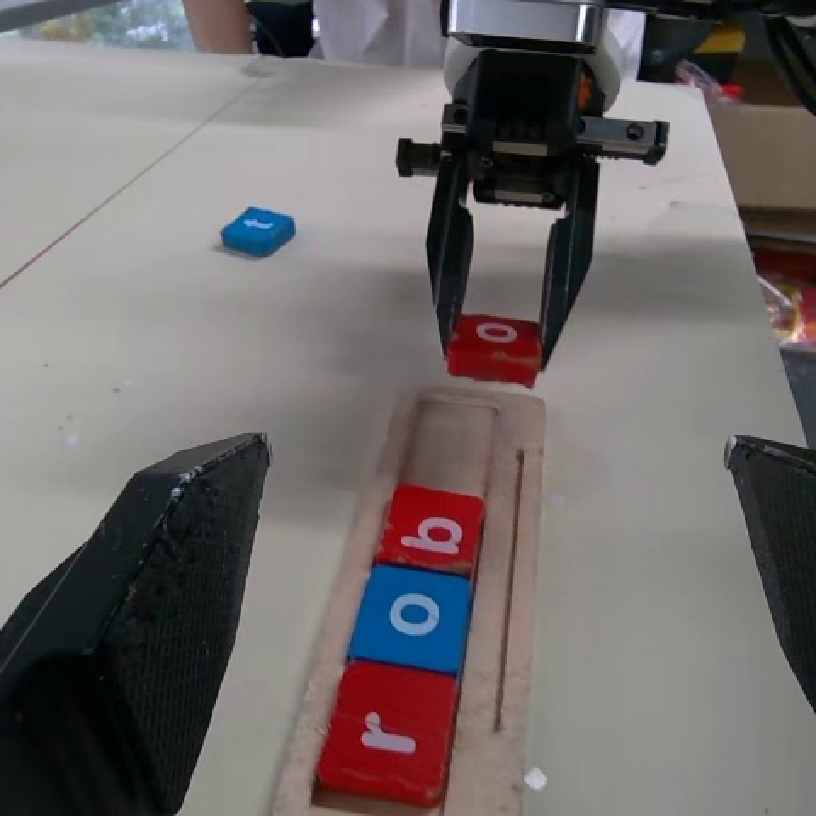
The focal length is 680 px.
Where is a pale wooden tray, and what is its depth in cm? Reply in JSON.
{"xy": [475, 442], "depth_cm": 25.2}
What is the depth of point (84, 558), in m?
0.07
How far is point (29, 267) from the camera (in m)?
0.33
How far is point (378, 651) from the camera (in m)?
0.18
